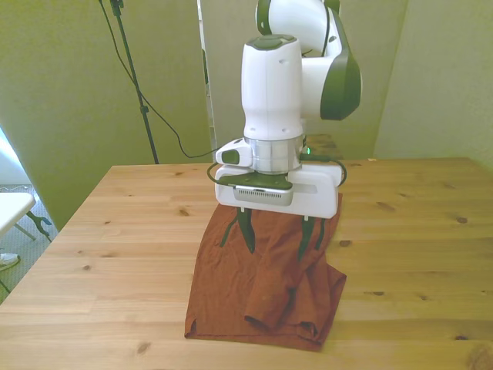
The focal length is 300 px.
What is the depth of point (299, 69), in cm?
40.2
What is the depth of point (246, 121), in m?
0.438
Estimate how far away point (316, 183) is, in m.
0.446
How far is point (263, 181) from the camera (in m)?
0.478
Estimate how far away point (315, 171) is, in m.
0.440
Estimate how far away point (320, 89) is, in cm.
45.5
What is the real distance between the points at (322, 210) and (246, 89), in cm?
20.8
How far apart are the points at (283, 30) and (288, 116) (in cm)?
28.8
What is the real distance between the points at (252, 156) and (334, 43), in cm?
24.9
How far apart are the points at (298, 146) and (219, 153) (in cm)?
12.0
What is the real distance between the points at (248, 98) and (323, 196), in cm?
17.9
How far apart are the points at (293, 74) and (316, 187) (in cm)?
16.3
